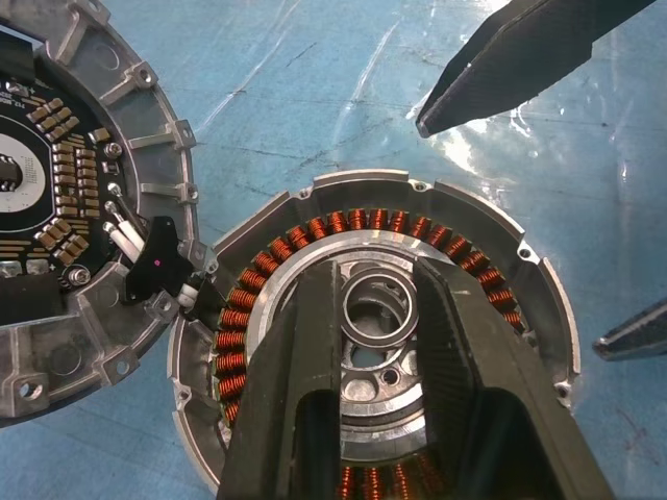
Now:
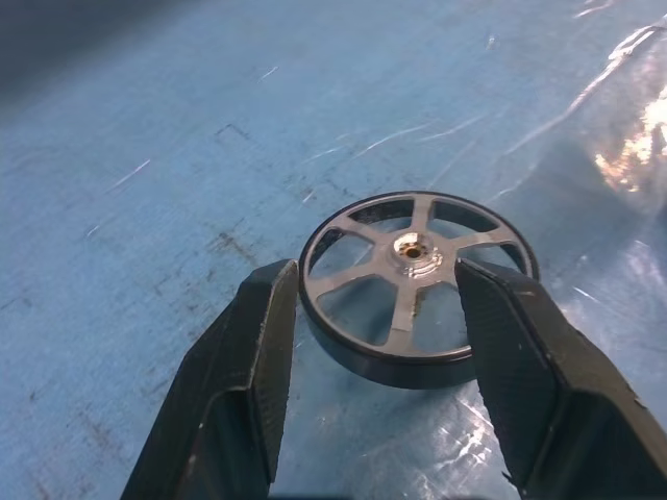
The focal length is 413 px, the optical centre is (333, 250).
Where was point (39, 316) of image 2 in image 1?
out of view
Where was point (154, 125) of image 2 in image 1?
out of view
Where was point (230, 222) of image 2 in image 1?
out of view
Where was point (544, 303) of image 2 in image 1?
on the gripper
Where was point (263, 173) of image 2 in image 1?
out of view
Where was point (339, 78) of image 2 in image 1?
out of view
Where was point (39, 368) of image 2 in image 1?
out of view
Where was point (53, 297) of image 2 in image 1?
out of view
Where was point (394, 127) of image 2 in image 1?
out of view
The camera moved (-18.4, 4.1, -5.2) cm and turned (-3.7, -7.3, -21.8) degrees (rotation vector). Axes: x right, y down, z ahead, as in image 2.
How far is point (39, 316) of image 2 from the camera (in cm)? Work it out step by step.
Same point in image 1: out of view, so can't triangulate
Depth by eye ~ 17.5 cm
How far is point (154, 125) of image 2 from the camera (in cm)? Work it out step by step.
Same point in image 1: out of view, so can't triangulate
Depth by eye ~ 23.0 cm
